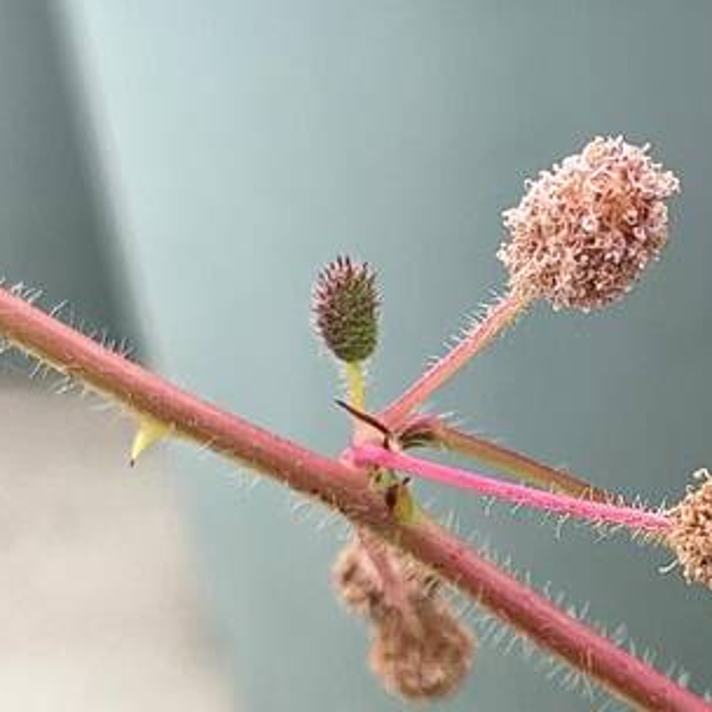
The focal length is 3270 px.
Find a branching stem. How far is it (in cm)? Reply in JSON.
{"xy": [457, 357], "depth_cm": 18.6}
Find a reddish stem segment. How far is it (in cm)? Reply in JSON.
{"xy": [511, 490], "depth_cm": 17.8}
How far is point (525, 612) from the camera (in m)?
0.178
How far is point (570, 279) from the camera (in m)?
0.178
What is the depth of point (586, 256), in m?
0.177
